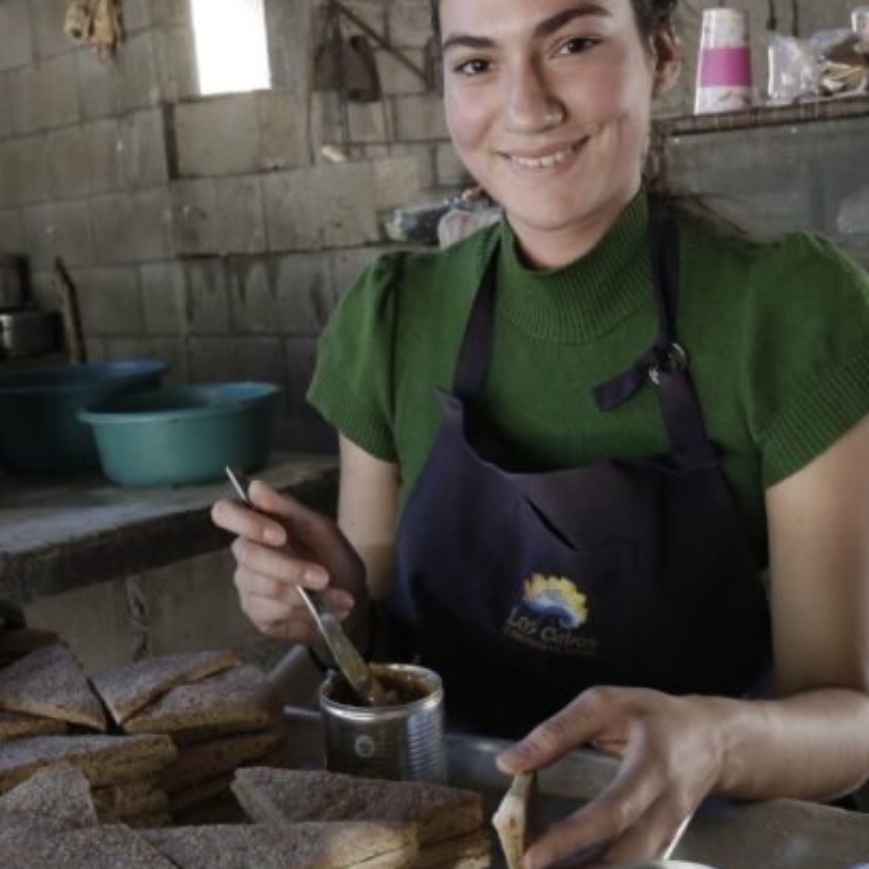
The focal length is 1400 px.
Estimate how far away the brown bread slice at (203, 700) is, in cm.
122.5
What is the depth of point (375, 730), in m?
1.14
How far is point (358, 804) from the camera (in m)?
1.02
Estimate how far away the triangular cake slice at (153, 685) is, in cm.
128.1
